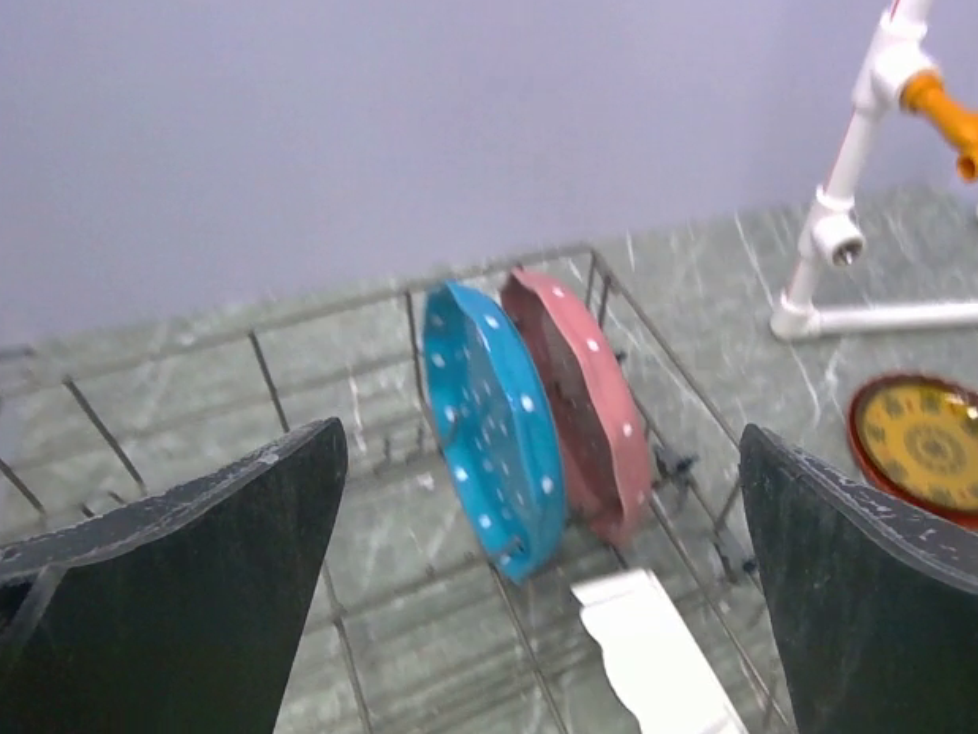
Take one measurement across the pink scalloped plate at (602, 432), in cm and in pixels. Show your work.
True span ≈ 16.8 cm
Opposite edges: (542, 274), (630, 537)
Span in the image = sqrt((630 - 542)^2 + (537 - 274)^2) = 277 px
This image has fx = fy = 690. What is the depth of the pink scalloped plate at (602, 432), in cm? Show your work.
Depth = focal length * true span / span in the image = 690 * 16.8 / 277 = 41.8 cm
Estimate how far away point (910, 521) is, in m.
0.092
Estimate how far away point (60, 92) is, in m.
0.522
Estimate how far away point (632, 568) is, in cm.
53.5
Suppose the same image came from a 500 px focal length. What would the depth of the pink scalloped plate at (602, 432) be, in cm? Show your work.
Depth = focal length * true span / span in the image = 500 * 16.8 / 277 = 30.3 cm
